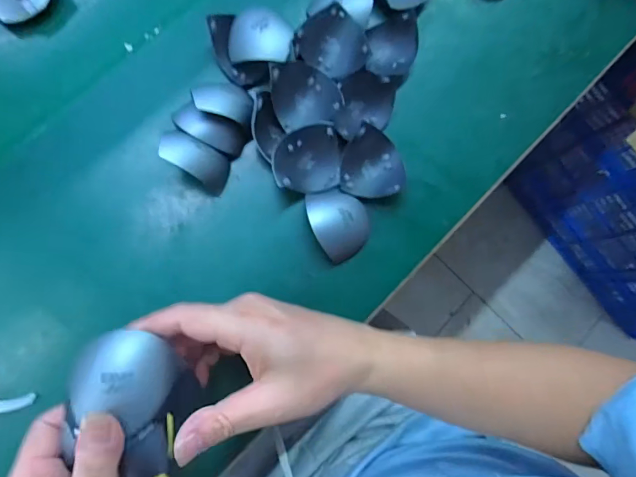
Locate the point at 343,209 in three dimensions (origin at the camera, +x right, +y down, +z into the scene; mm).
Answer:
(21, -24, 338)

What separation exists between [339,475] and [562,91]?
0.431 m

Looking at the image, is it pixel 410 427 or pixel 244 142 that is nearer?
pixel 244 142

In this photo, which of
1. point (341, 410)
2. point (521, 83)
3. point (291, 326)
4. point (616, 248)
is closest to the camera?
point (291, 326)

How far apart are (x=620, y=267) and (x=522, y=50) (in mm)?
817

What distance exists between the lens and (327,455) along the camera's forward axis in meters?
0.427

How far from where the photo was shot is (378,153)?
368mm

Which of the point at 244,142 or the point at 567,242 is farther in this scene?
the point at 567,242

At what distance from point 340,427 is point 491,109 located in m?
0.356

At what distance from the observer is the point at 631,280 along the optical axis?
98.4 cm

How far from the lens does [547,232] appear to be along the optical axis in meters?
1.108

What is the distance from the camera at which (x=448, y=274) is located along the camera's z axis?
3.512 ft

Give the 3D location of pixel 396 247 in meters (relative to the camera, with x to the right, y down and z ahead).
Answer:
(0.068, 0.008, 0.360)

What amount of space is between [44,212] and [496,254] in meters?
1.094

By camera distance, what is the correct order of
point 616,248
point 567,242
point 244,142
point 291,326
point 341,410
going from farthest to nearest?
point 567,242 → point 616,248 → point 341,410 → point 244,142 → point 291,326

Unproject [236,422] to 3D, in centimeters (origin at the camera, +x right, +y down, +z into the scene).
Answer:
(-4.9, 10.9, 24.7)

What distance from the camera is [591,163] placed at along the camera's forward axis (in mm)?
900

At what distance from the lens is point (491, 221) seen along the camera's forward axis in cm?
113.7

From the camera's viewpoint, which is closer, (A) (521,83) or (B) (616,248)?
(A) (521,83)

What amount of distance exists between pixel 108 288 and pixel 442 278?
869 millimetres

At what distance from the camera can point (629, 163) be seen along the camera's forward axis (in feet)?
2.716

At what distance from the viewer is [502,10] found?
1.379 feet

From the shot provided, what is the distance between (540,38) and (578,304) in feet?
3.053
